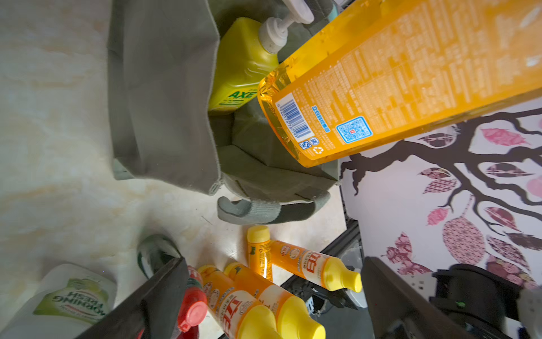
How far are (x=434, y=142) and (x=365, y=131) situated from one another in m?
0.595

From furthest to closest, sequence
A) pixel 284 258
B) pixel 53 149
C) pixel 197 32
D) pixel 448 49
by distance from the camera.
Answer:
pixel 284 258, pixel 53 149, pixel 197 32, pixel 448 49

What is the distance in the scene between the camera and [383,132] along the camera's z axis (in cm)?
14.6

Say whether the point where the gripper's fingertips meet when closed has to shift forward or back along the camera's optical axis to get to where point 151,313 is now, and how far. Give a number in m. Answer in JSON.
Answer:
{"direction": "back", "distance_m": 0.025}

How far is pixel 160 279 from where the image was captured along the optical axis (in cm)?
7.6

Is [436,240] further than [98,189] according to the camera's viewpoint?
Yes

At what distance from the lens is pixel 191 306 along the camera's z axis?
0.611 feet

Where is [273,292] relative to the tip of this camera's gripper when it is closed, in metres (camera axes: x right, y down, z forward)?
(0.001, 0.147, 0.212)

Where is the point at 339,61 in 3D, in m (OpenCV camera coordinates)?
(0.047, -0.067, 0.134)

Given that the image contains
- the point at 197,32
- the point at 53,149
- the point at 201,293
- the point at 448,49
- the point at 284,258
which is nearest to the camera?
the point at 448,49

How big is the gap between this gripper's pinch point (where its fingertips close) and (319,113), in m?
0.119

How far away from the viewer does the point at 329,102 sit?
6.02 inches

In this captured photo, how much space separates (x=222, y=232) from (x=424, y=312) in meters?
0.407

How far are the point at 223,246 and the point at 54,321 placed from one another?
0.268m

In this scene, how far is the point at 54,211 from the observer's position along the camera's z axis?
0.865ft

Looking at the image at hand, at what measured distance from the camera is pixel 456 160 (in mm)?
546

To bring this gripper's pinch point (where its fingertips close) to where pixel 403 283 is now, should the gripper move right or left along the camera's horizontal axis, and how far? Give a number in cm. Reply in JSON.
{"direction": "right", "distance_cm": 5.1}

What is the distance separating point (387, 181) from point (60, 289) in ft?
2.689

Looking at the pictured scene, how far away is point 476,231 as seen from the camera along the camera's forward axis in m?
0.538

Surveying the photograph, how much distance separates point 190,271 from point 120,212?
178 millimetres

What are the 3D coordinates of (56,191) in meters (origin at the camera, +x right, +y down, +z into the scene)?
(-0.306, 0.038, 0.266)

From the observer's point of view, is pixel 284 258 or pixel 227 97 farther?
pixel 284 258

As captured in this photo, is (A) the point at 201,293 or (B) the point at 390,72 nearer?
(B) the point at 390,72

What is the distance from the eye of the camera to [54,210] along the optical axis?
26.4 cm

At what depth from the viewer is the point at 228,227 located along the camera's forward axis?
0.432 m

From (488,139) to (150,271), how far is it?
2.582ft

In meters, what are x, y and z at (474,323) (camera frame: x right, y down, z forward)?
(0.265, 0.199, 0.249)
